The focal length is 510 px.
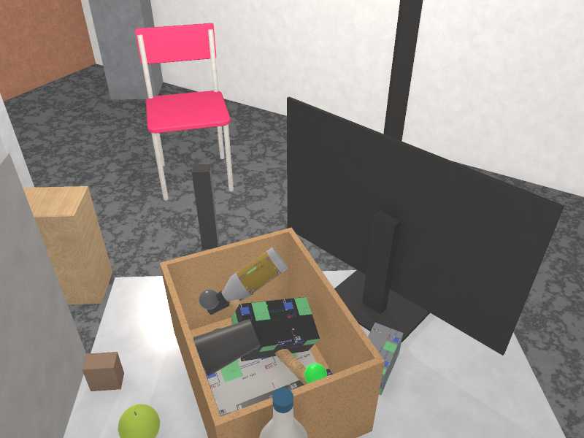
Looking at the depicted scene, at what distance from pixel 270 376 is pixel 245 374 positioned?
0.165ft

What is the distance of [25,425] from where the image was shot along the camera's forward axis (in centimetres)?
116.4

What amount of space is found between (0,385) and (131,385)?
0.868ft

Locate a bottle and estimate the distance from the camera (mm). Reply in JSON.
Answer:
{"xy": [252, 277], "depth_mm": 1037}

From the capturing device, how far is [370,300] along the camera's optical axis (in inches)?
48.83

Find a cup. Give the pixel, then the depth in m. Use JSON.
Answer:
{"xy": [225, 345], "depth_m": 0.919}

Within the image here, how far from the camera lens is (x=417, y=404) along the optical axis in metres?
1.057

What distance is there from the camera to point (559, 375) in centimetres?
202.0

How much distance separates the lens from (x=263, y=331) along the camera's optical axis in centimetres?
100.0

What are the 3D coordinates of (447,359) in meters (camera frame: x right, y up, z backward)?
(0.346, -0.314, -1.145)

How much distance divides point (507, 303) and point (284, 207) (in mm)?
1977

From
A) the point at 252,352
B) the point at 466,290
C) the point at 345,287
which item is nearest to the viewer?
the point at 252,352

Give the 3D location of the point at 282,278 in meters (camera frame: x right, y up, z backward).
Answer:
(-0.024, -0.143, -1.232)

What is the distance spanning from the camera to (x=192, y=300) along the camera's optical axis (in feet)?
3.783

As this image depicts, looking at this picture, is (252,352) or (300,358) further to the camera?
(300,358)

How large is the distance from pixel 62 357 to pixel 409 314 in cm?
92.1

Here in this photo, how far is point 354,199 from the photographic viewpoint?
1159 mm

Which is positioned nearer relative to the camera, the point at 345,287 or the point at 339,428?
the point at 339,428

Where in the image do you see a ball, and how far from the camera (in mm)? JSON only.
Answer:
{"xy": [208, 299], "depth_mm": 1059}

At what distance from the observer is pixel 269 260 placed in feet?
3.405
